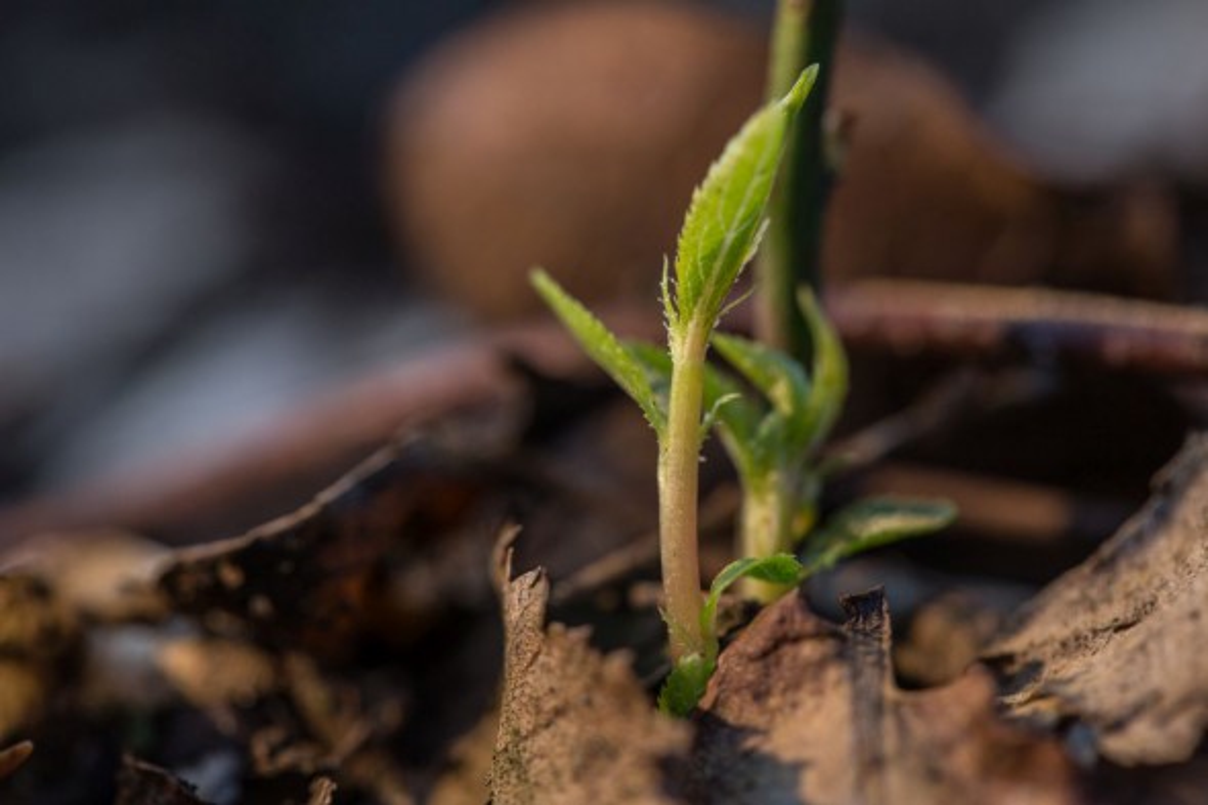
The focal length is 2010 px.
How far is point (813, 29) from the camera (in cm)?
17.4
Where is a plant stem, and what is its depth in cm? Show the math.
Position in the image: (680, 492)
Edge pixels: (676, 660), (693, 324)
Apparent span = sqrt((693 - 676)**2 + (660 - 324)**2) = 336 px
True span ~ 2.6 cm
Distance from the camera = focal length * true span / apparent span = 2010 * 2.6 / 336 = 15.6 cm
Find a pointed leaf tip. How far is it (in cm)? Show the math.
Position in the image: (602, 347)
Edge pixels: (535, 269), (666, 420)
Apparent span = sqrt((666 - 535)**2 + (420 - 269)**2) = 200 px
True span ~ 1.6 cm
Distance from the camera = focal length * true span / apparent span = 2010 * 1.6 / 200 = 16.1 cm
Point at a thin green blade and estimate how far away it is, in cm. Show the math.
Position in the image: (822, 375)
Edge pixels: (815, 298), (820, 443)
Apparent span = sqrt((820 - 815)**2 + (443 - 298)**2) = 145 px
True span ~ 1.3 cm
Distance from the camera = focal length * true span / apparent span = 2010 * 1.3 / 145 = 18.0 cm
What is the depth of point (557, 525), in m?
0.209
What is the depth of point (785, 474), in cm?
17.4
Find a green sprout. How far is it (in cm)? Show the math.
Position in the image: (729, 406)
Edge pixels: (699, 695), (729, 142)
Apparent span = sqrt((729 - 699)**2 + (695 - 142)**2) = 554 px
True span ~ 4.3 cm
Distance from the camera = focal length * true span / apparent span = 2010 * 4.3 / 554 = 15.6 cm
